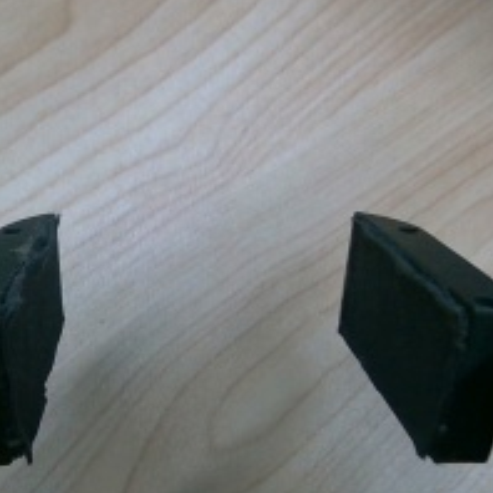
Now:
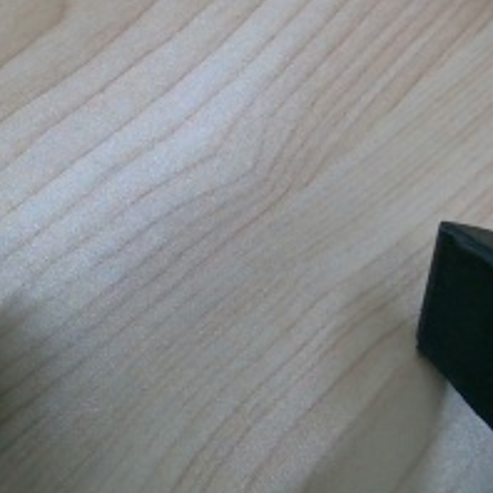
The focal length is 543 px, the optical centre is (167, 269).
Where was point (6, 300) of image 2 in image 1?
hidden
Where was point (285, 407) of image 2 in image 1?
[212, 341]
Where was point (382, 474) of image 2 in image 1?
[283, 396]
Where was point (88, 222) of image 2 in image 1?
[71, 191]
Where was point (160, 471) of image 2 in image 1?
[109, 382]
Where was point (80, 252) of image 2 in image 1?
[63, 214]
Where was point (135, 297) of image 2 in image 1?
[103, 251]
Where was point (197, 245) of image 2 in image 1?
[157, 214]
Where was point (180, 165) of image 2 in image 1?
[150, 151]
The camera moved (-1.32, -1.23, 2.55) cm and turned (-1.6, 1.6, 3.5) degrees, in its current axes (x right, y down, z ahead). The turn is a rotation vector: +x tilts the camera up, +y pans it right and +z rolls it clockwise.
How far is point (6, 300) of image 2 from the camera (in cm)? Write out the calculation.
Same point in image 1: hidden, so can't triangulate
Estimated depth ≈ 10.2 cm
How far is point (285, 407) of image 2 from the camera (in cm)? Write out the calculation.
Same point in image 1: (212, 341)
Lens distortion: small
Without the rotation = (212, 341) rotated by (1.6, -1.6, -3.5) degrees = (200, 323)
Shift in x = 200 − 285 = -85 px
Pixels from centre = 200 − 167 = 33 px
Depth = (focal length × move right − pixels from centre × move ahead) / shift = (543 × (-1.32) − 33 × 2.55) / (-85) = (-716.76 − 84.15) / (-85) = -800.91 / (-85) = 9.4 cm
